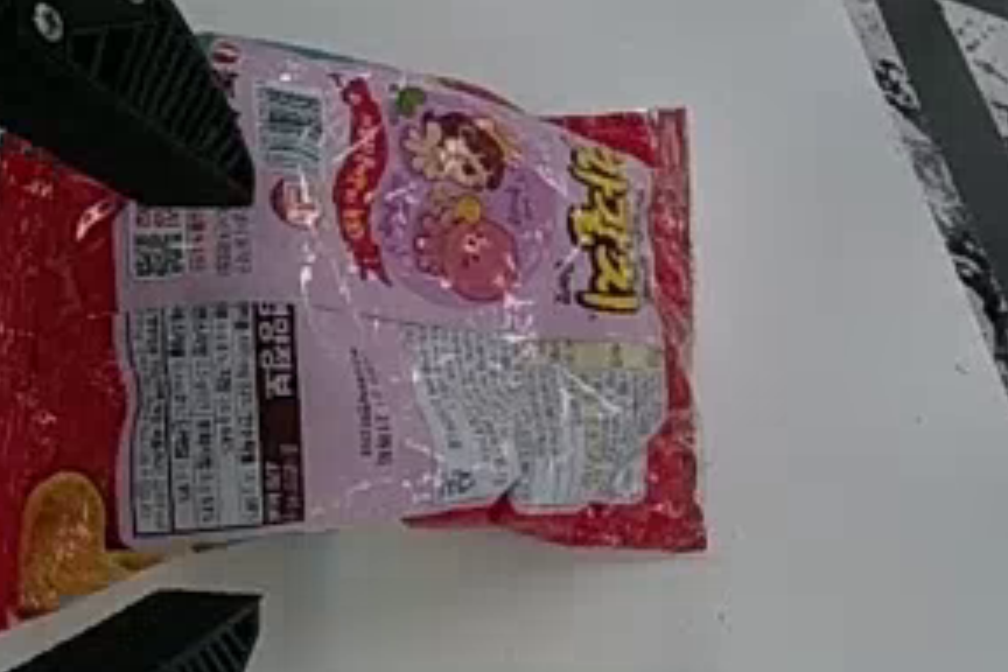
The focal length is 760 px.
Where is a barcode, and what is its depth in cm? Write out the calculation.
Pixel: (292, 127)
Edge pixels: (259, 130), (322, 126)
Size in the image = √((322 - 259)² + (130 - 126)²) = 63 px
Actual size ≈ 1.7 cm
Distance = focal length × actual size / size in the image = 760 × 1.7 / 63 = 20.5 cm
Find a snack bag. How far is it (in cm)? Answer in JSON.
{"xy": [383, 348], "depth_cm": 20.7}
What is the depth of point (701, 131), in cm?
40.3
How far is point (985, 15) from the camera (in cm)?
247.6
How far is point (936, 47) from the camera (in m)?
2.244
